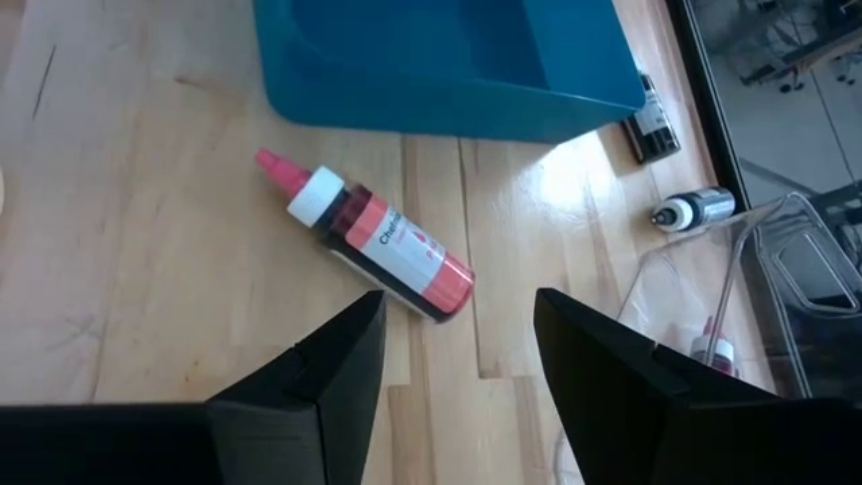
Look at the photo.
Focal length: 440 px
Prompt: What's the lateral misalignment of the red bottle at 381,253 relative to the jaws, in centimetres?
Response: Left 3.3 cm.

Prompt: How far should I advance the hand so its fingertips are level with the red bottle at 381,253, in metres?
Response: Approx. 0.090 m.

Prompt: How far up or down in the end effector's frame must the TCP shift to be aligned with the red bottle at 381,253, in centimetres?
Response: Down 2.1 cm.

